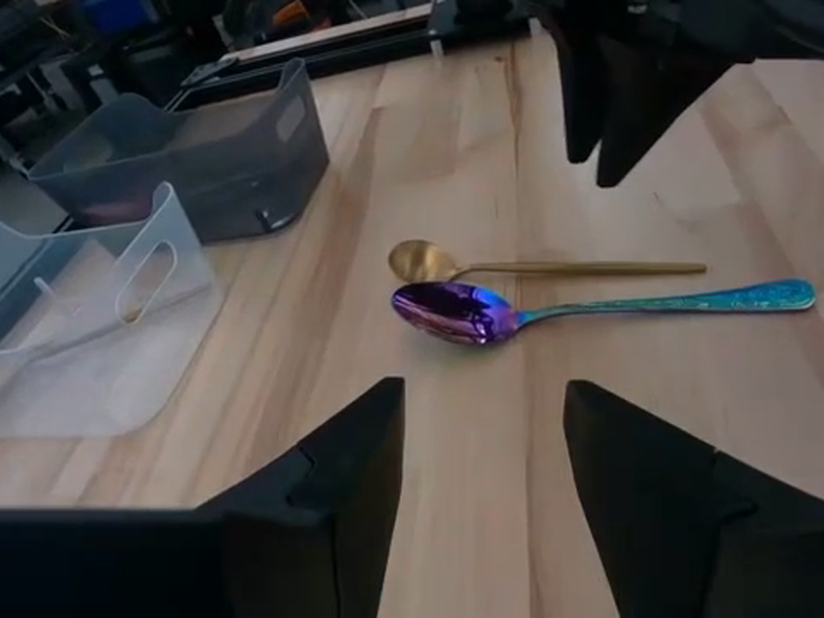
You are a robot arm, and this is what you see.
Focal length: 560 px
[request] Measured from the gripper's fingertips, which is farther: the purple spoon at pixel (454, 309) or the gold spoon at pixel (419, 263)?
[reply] gold spoon
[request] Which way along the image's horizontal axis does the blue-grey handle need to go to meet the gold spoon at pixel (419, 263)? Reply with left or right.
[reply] left
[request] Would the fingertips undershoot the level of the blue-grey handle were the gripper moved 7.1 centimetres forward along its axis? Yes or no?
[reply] Yes.
